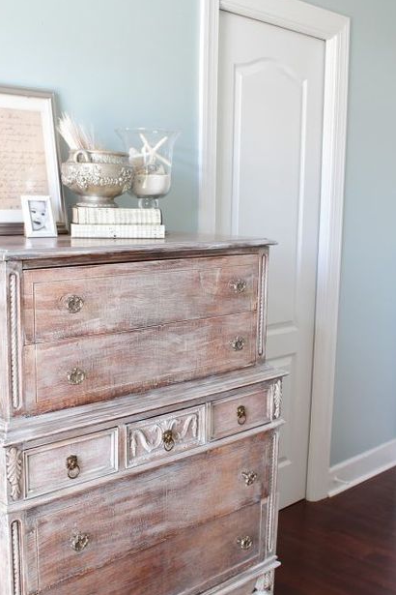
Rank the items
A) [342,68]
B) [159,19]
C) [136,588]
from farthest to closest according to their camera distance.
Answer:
[342,68]
[159,19]
[136,588]

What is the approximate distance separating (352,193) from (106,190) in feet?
5.95

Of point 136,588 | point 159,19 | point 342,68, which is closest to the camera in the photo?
point 136,588

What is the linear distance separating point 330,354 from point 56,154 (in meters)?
1.82

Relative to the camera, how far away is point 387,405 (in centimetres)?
413

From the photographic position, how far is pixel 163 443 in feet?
6.78

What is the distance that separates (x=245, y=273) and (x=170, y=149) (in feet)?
1.53

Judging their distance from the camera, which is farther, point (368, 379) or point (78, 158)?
point (368, 379)

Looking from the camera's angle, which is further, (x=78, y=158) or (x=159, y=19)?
(x=159, y=19)

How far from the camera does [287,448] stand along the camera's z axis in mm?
3464

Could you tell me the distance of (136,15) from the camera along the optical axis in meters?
2.53

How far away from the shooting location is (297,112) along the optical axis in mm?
3309

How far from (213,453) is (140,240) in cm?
66

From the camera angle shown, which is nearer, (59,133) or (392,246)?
(59,133)

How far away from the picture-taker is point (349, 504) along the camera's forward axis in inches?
142

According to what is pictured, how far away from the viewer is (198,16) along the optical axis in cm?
274

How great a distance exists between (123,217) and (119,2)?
80cm

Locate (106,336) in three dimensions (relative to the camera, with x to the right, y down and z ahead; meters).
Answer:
(-0.23, 0.10, 1.92)

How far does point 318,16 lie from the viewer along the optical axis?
3.29 m

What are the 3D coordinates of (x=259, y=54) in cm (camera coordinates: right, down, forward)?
(25, -97, 308)

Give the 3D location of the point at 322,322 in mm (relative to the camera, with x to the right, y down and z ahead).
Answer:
(580, 118, 3549)

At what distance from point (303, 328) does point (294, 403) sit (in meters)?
0.35

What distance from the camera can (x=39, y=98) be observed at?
2266 mm
